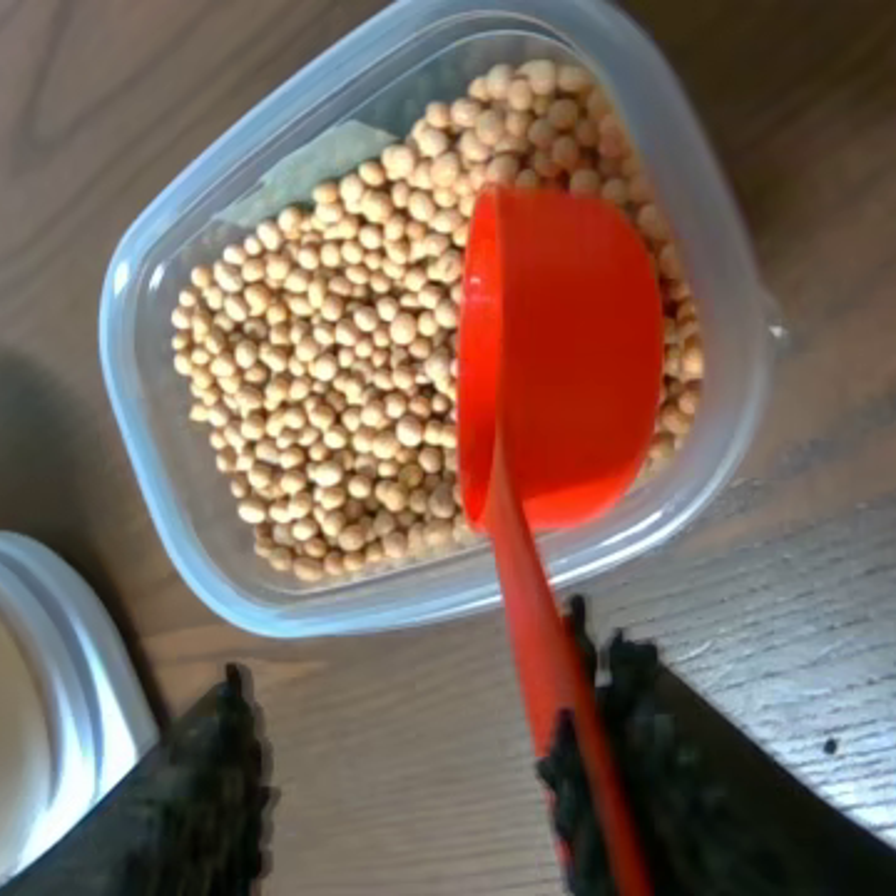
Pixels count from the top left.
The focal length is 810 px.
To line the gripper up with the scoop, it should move 2.5 cm right and 3.5 cm up.
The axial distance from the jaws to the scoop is 6.1 cm.
